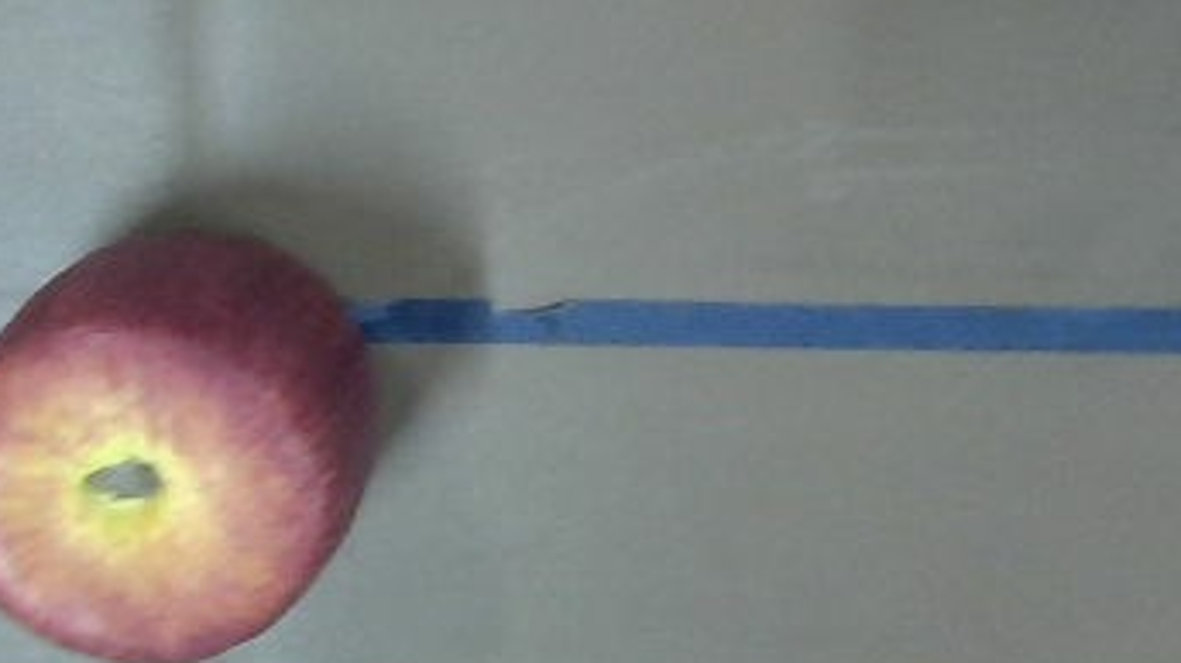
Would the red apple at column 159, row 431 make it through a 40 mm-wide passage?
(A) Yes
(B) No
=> B
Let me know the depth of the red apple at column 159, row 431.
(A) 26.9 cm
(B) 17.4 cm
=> A
